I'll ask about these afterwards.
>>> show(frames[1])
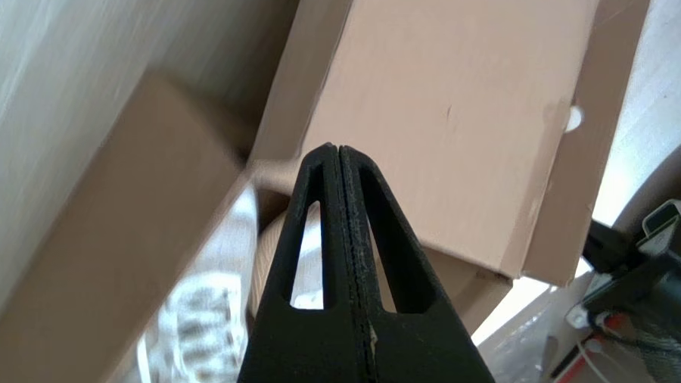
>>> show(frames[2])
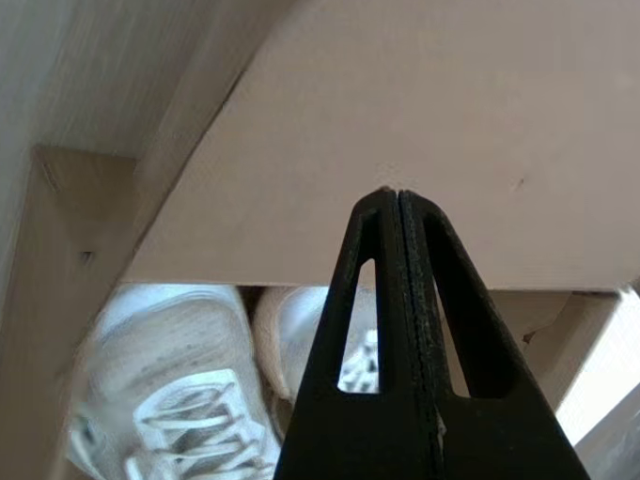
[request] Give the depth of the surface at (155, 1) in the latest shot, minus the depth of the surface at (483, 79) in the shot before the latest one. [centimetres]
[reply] -5.8
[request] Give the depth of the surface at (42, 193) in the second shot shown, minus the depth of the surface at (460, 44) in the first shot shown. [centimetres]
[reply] -5.2
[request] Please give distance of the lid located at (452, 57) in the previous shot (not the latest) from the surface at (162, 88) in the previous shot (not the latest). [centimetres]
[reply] 17.1
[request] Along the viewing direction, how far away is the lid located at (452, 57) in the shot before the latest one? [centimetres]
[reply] 30.1
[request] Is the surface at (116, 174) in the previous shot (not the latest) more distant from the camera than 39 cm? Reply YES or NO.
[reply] NO
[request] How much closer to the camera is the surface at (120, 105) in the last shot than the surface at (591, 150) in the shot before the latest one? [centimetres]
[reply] 13.0
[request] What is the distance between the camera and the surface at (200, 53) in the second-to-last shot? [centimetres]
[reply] 27.1
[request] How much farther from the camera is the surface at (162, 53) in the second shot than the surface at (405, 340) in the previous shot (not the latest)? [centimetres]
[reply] 20.1
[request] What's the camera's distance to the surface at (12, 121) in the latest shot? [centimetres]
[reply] 25.9
